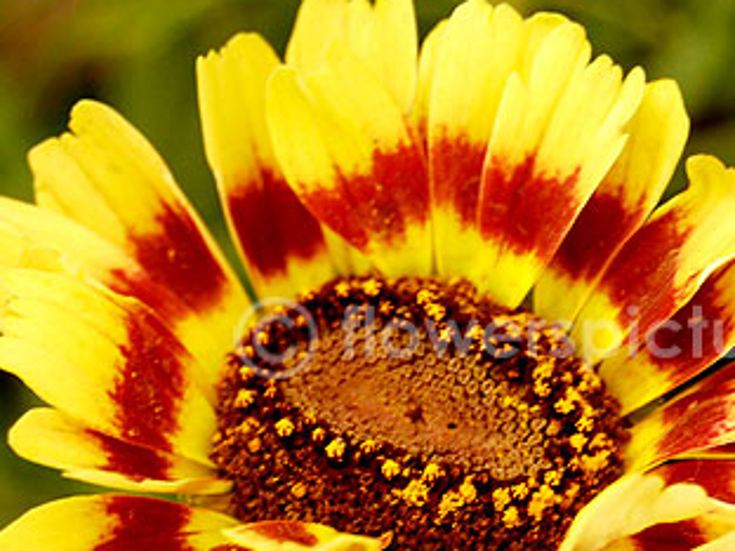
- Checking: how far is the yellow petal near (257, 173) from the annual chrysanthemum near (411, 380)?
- 1.8 centimeters
